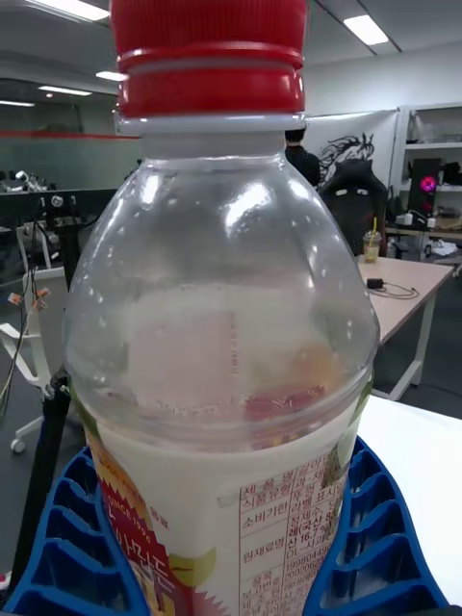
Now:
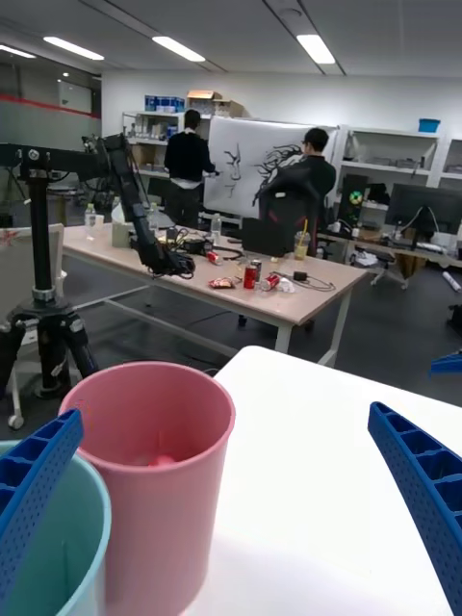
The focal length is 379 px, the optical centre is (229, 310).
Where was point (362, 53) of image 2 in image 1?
[419, 23]
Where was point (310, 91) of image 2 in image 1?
[363, 77]
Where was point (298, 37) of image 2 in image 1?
[346, 21]
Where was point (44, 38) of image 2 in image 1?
[97, 75]
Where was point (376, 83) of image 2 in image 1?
[439, 53]
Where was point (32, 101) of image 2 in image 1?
[90, 134]
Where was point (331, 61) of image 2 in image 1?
[384, 39]
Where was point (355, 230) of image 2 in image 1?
[431, 220]
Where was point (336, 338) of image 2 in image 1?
[421, 346]
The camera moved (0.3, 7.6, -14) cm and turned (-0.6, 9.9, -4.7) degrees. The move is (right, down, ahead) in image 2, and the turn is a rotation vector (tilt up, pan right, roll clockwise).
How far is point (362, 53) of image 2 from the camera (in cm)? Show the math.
Match in image 1: (419, 23)
Lens distortion: small
Without the rotation = (419, 23) rotated by (0.6, -9.9, 4.7) degrees = (365, 51)
Disparity in x = 365 - 362 = 3 px, too small to triangulate
Estimated depth ≈ 508.3 cm
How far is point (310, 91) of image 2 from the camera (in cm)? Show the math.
Match in image 1: (363, 77)
Lens distortion: small
Without the rotation = (363, 77) rotated by (0.6, -9.9, 4.7) degrees = (311, 92)
Disparity in x = 311 - 310 = 1 px, too small to triangulate
Estimated depth ≈ 625.2 cm
